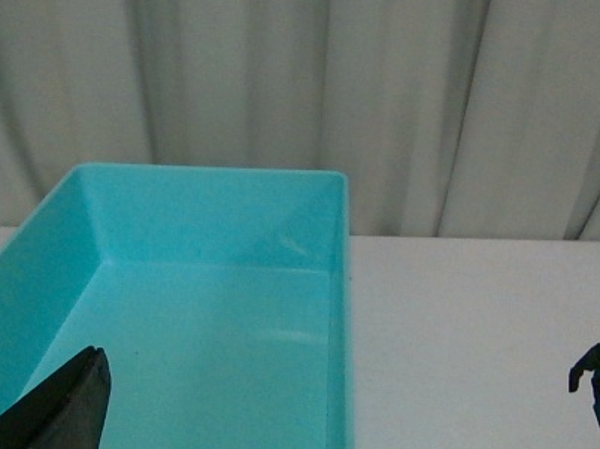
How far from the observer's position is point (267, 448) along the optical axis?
0.389 metres

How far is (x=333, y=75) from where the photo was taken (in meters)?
0.521

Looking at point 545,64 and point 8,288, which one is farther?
point 545,64

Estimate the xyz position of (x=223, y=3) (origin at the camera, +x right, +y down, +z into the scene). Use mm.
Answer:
(-63, -182, 489)

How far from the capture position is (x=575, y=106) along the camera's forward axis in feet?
1.726

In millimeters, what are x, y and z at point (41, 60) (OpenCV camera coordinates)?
(-232, -147, 527)

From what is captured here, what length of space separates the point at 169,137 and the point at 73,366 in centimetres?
49.9

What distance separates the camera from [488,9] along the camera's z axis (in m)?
0.483

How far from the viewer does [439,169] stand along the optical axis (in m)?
0.579

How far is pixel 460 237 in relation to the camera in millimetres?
624

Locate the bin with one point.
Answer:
(33,294)

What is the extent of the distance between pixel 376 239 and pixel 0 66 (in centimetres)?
39.4

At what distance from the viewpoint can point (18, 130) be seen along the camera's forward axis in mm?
565

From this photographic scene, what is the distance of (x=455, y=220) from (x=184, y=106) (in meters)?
0.292

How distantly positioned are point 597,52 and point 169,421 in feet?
1.461

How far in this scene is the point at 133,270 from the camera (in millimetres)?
558

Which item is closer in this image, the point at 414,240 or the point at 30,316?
the point at 30,316

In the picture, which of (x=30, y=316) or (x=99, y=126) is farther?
(x=99, y=126)
